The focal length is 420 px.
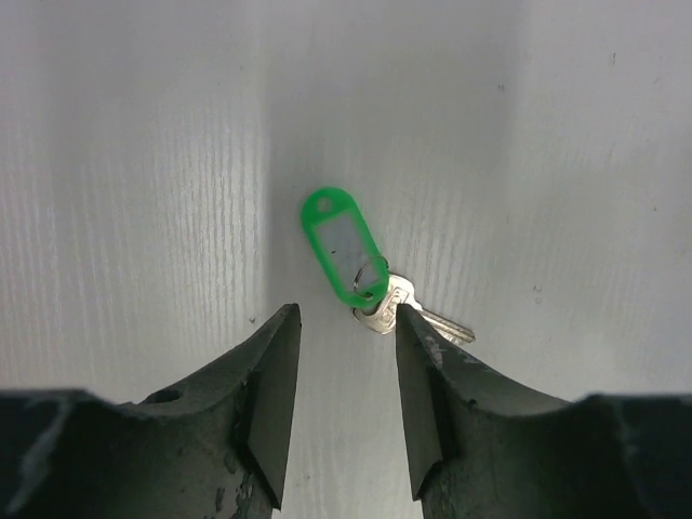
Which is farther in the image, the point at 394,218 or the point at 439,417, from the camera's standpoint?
the point at 394,218

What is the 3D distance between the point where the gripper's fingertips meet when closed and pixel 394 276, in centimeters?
2.8

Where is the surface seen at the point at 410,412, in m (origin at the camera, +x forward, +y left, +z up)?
(0.109, -0.015, -0.040)

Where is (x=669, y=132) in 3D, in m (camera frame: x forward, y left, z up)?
(0.164, -0.124, 0.050)

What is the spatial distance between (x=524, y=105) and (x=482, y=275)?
66 millimetres

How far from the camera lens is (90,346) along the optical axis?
161 mm

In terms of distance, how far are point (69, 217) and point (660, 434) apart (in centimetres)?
17.3

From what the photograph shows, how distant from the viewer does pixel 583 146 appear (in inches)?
6.37

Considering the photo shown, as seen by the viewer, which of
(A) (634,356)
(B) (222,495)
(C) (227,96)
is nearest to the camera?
(B) (222,495)

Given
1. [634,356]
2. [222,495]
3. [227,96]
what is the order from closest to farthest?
[222,495] → [227,96] → [634,356]

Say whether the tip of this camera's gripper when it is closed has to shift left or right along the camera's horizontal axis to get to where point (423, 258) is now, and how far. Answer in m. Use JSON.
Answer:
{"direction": "right", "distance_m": 0.030}

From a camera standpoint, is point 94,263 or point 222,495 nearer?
point 222,495

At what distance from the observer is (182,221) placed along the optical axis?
0.503ft

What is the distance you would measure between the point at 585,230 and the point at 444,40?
93 mm

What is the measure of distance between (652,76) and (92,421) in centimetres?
20.0

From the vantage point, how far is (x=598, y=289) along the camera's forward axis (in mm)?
177

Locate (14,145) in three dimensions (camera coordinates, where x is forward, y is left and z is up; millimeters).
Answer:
(142, 115, 38)

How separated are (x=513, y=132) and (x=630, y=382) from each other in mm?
128

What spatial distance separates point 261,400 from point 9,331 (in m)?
0.134

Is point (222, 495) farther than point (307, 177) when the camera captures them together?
No

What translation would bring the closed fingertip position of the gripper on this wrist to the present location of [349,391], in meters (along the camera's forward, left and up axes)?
(0.028, -0.001, -0.037)

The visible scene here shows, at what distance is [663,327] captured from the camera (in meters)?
0.185

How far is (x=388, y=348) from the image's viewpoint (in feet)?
0.571

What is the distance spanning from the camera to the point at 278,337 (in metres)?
0.110

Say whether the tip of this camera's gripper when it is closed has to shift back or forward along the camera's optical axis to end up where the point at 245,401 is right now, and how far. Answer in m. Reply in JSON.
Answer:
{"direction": "back", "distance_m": 0.075}

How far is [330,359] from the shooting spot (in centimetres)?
17.3

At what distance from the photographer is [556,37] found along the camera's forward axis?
0.151 meters
